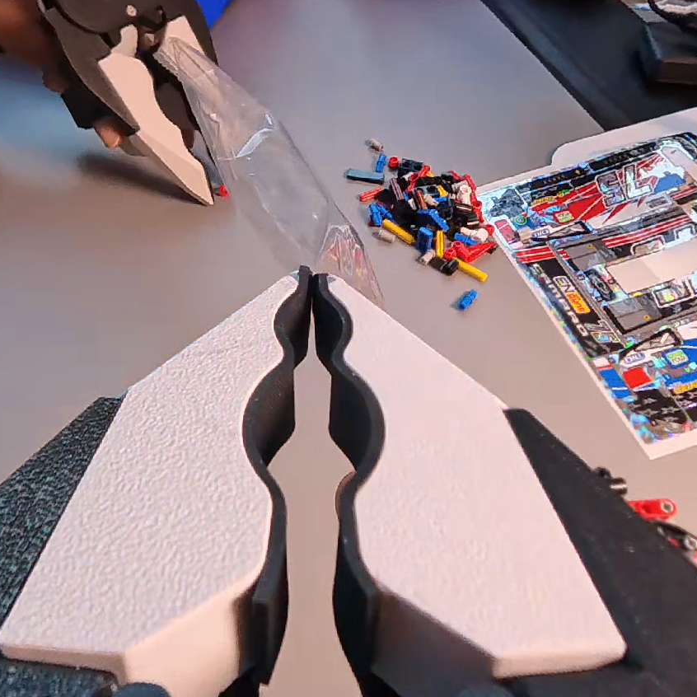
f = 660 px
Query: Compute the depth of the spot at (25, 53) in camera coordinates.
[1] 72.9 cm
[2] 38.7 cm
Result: 2
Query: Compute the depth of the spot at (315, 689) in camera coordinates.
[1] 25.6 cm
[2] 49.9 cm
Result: 1
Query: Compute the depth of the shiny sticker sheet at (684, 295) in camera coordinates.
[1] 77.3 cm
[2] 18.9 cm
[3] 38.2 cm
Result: 3
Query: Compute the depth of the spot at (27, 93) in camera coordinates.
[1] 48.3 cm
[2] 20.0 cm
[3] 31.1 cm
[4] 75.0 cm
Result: 1
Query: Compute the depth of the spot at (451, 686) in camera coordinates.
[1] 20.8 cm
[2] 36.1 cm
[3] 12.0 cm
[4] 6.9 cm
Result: 4
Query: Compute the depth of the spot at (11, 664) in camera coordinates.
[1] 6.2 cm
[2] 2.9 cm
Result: 1
